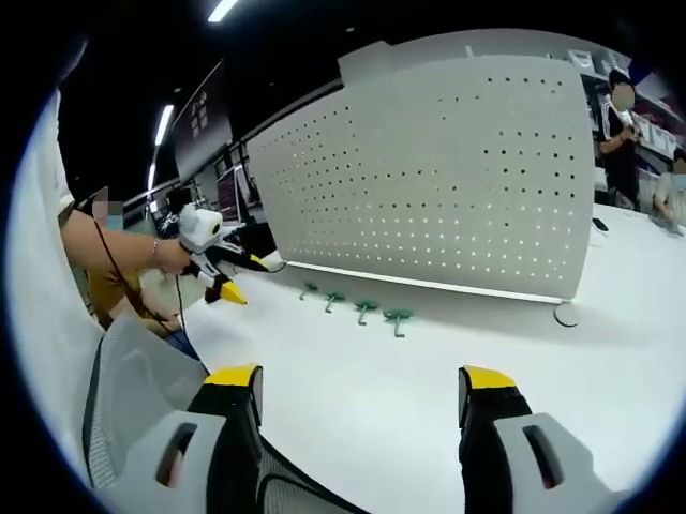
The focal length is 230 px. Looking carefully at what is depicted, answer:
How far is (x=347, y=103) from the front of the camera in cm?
31.0

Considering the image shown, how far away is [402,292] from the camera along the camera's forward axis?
409 millimetres

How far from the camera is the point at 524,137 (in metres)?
0.197

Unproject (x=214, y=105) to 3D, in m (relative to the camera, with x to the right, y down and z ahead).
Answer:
(-0.501, -0.562, 0.537)

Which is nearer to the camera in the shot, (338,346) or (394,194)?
(338,346)

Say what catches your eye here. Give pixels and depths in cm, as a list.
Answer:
- hooks [363,310]: 38.1 cm

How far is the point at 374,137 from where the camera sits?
12.65 inches

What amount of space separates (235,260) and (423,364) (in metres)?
0.387

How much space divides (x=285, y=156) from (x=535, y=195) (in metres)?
0.480

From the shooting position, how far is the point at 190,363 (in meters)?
0.305

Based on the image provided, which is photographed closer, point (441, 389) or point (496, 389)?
point (496, 389)

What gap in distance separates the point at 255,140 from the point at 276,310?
42.2 cm

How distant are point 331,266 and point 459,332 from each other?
33.4 cm

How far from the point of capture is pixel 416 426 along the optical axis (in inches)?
7.25

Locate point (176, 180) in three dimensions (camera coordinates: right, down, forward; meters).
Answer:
(-4.908, -2.275, 4.421)

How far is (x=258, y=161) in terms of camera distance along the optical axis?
50.6cm

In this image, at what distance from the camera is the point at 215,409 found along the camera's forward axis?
0.062 m

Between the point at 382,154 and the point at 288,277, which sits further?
the point at 288,277
